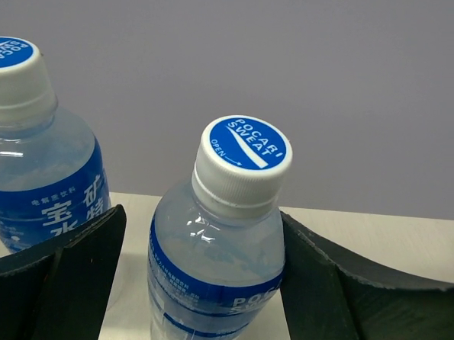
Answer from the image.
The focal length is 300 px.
the bottle located at column 215, row 265 camera range (inches) = 4
